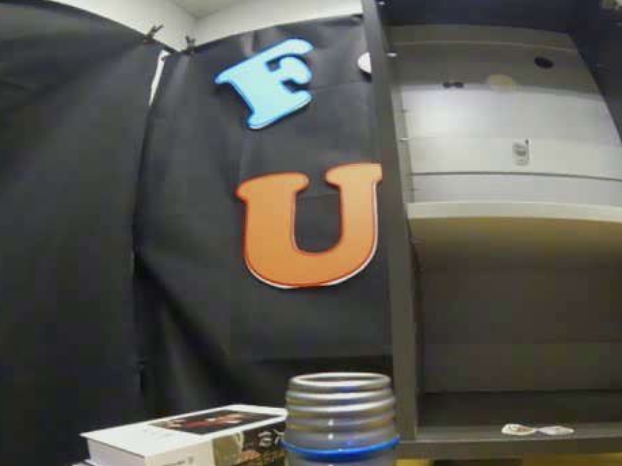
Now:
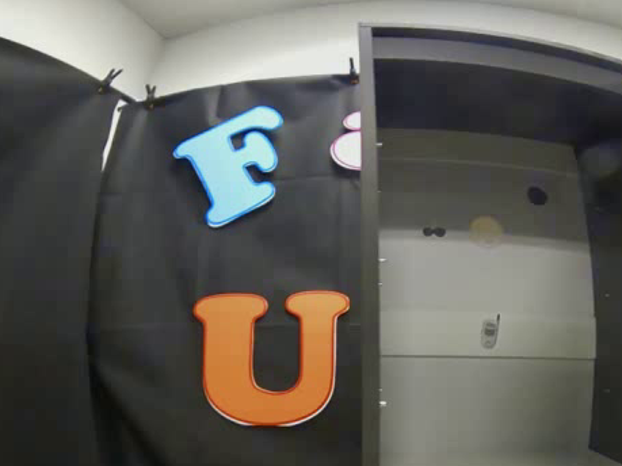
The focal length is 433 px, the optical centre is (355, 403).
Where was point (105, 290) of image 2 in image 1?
[153, 189]
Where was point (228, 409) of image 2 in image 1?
[269, 275]
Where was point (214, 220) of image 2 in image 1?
[255, 123]
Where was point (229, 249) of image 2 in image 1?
[270, 145]
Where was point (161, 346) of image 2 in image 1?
[205, 227]
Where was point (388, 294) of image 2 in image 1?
[415, 130]
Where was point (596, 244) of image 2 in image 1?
[607, 94]
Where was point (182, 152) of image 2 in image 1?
[223, 78]
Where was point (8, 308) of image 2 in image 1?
[59, 194]
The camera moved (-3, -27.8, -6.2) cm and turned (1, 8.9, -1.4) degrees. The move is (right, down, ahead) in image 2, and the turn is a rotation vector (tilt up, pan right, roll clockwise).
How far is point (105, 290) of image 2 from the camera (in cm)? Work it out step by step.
In image 1: (153, 189)
Lens distortion: too large to triangulate
Estimated depth ≈ 79.1 cm
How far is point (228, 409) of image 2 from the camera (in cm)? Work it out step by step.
In image 1: (269, 275)
Lens distortion: too large to triangulate
Estimated depth ≈ 81.6 cm
